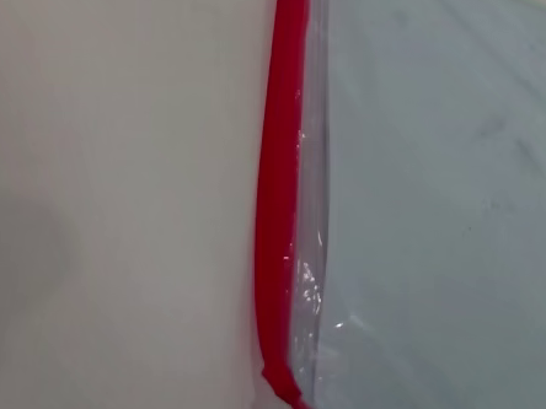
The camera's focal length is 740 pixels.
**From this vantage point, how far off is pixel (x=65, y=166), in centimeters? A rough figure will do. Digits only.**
24

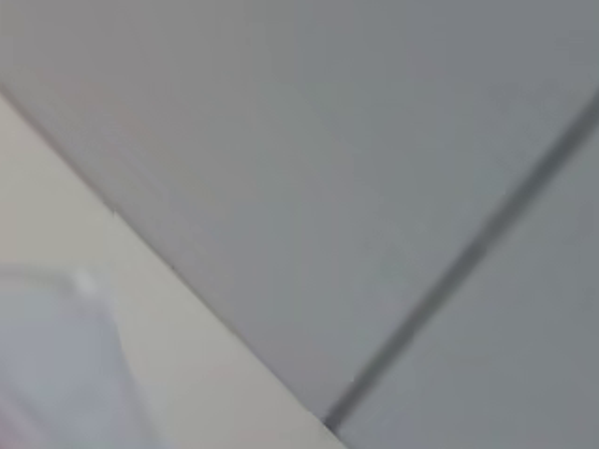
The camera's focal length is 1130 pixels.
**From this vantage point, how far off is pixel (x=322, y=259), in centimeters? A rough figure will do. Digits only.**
50

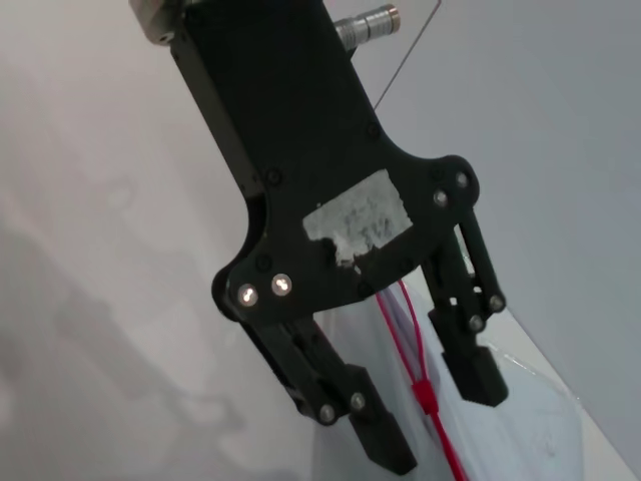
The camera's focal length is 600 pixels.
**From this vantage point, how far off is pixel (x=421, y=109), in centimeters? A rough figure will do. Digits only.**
55

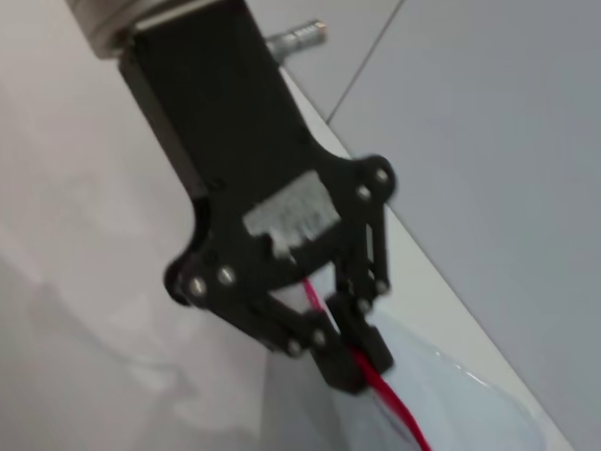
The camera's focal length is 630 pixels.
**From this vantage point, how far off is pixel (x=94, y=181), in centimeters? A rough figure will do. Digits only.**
40

